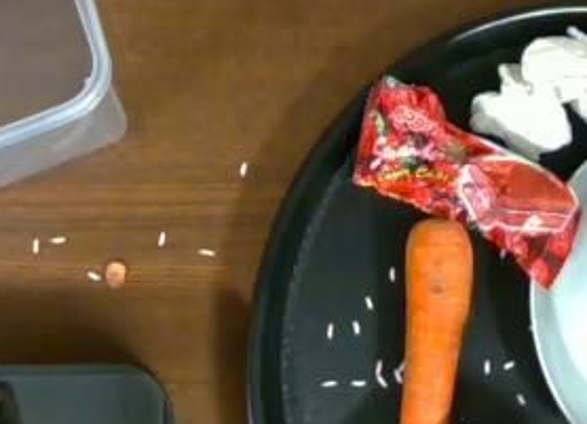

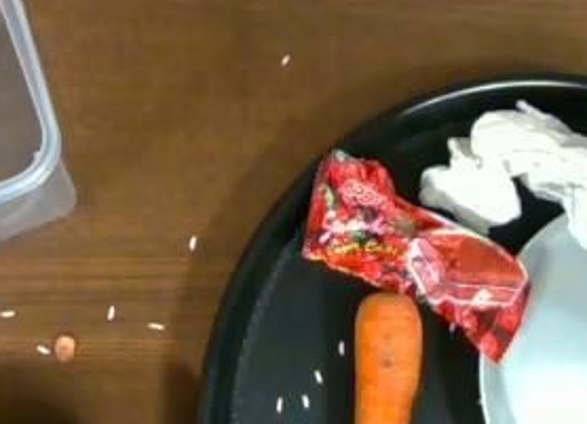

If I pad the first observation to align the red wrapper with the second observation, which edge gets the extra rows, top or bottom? top
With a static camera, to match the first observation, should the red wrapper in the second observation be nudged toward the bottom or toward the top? toward the top
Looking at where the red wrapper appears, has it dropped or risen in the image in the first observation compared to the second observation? risen
